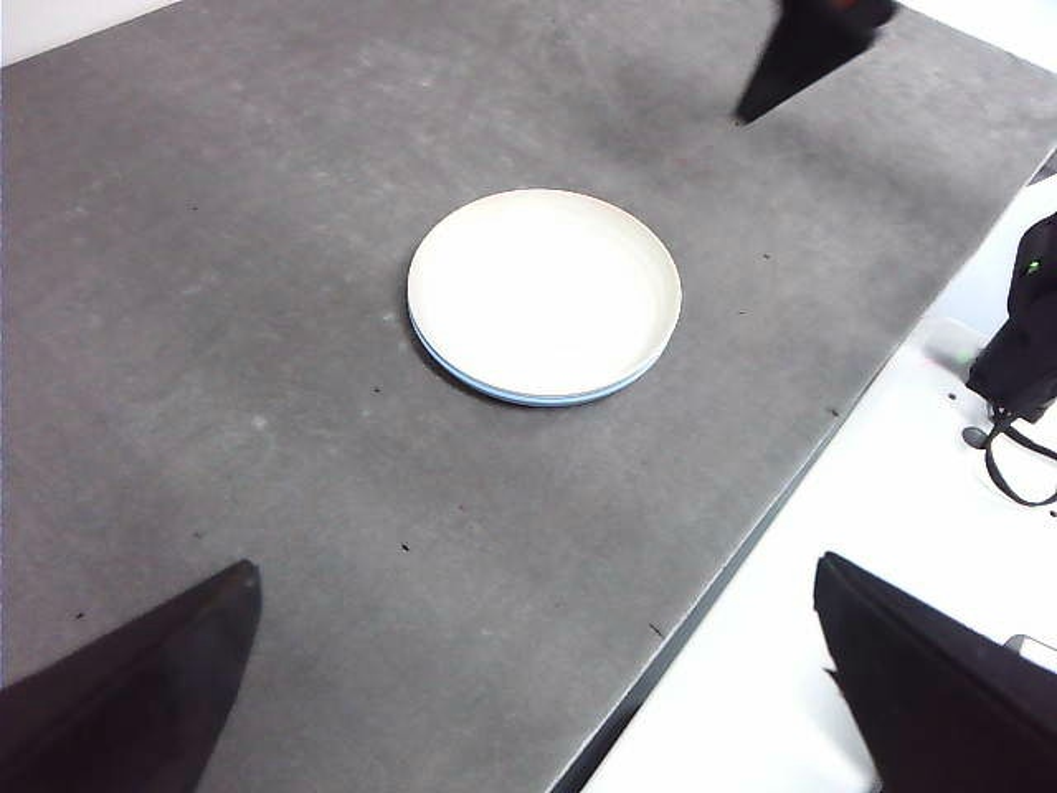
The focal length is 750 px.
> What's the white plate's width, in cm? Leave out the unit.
20.5
